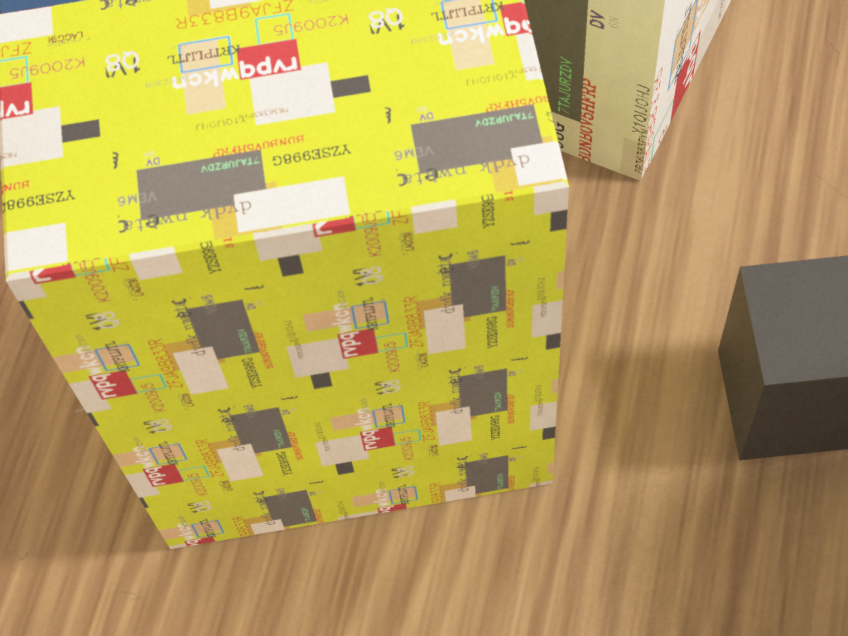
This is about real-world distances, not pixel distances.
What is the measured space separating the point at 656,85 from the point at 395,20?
132 millimetres

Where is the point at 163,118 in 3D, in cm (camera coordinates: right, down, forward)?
(-4.8, -3.7, 28.7)

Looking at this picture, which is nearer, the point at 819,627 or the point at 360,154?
the point at 360,154

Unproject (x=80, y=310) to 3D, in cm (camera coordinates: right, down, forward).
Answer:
(-6.3, -0.1, 28.8)

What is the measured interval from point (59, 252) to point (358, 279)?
5.5 centimetres

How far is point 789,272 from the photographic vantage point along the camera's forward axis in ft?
1.24

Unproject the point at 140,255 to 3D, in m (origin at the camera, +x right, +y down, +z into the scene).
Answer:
(-0.050, -0.011, 0.275)

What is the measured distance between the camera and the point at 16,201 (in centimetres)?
28.1

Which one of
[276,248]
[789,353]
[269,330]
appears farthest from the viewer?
[789,353]

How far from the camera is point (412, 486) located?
0.39m

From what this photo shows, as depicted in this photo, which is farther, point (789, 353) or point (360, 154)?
point (789, 353)

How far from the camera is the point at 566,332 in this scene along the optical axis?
42.8 cm

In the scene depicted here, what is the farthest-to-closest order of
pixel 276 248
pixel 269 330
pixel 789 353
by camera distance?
pixel 789 353, pixel 269 330, pixel 276 248

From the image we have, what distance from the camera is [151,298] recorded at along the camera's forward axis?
11.34 inches

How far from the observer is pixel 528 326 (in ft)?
1.06

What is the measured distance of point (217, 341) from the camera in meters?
0.31

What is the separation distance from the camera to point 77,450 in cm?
41.9

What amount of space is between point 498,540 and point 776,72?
6.58 inches

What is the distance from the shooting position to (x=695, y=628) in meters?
0.39

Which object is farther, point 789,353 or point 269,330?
point 789,353

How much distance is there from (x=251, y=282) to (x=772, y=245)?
7.74 inches

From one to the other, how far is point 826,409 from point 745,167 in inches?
3.67

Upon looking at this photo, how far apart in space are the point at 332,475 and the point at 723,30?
0.19 m
